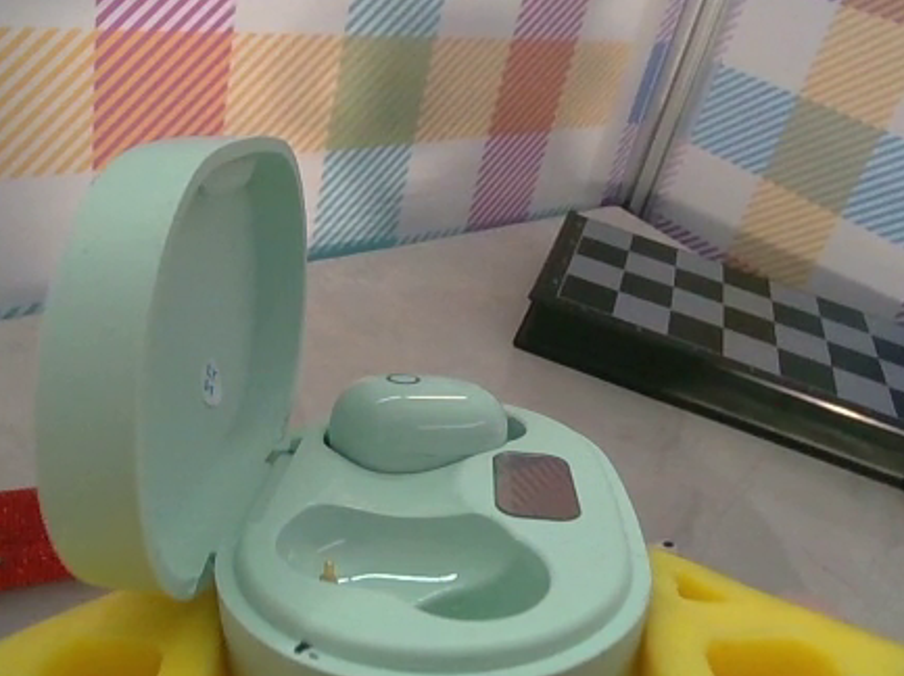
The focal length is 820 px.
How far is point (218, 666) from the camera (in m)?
0.065
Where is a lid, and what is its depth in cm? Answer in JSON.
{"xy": [172, 353], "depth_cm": 7.5}
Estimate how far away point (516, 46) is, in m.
0.698
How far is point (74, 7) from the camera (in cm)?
44.9
